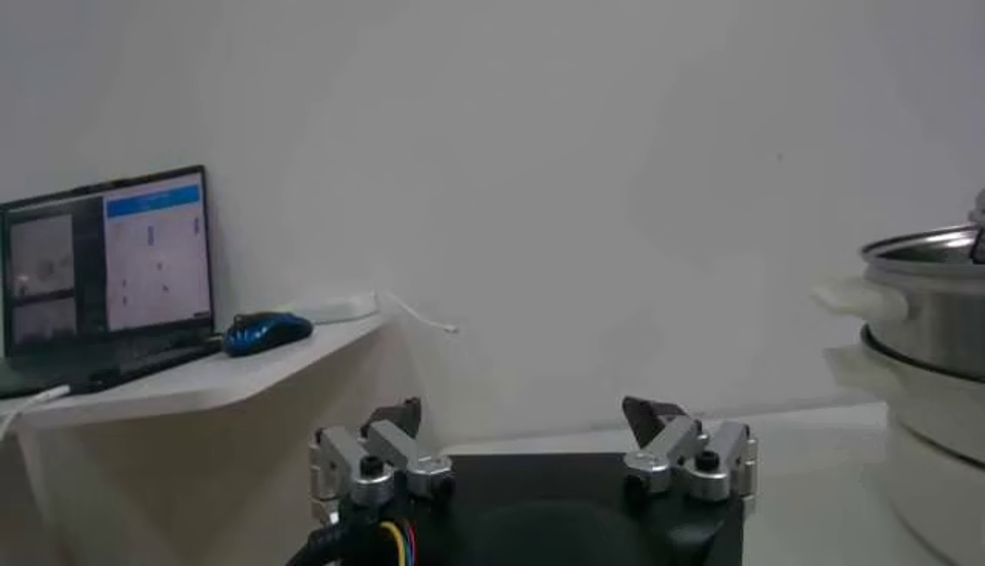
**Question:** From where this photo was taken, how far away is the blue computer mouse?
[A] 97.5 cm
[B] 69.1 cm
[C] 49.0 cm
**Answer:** [C] 49.0 cm

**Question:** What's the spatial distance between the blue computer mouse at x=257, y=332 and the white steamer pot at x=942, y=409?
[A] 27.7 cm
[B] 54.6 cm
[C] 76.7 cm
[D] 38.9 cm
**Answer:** [B] 54.6 cm

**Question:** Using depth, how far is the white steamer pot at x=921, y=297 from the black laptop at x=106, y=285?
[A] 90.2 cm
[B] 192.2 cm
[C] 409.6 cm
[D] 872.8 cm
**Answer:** [A] 90.2 cm

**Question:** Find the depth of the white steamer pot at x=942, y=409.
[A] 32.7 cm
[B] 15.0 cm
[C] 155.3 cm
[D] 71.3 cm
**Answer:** [A] 32.7 cm

